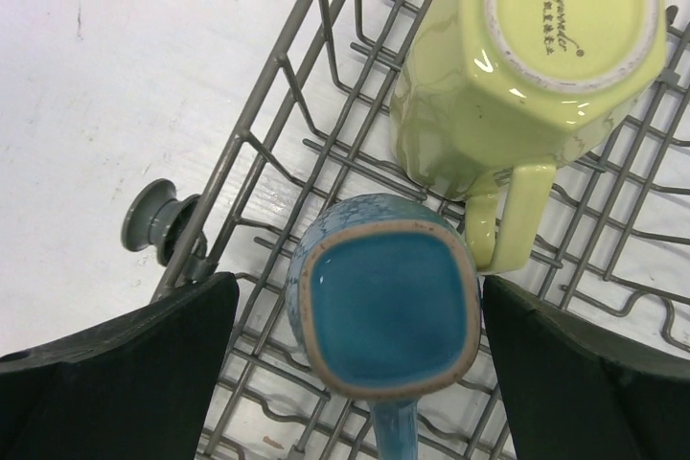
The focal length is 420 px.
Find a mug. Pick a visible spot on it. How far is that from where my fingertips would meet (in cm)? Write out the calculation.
Where the fingertips would meet: at (358, 282), depth ≈ 14.9 cm
Mug: at (525, 77), depth ≈ 11.1 cm
Ahead = object depth − fingertip depth = 11.1 − 14.9 = -3.8 cm
Right of the fingertips ≈ 4.6 cm
Down from the fingertips ≈ -5.9 cm
Total distance = √(ahead² + right² + down²) = √((-3.8)² + 4.6² + (-5.9)²) = 8.4 cm
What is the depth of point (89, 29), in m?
0.231
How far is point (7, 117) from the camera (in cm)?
22.9
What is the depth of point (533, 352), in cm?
10.1
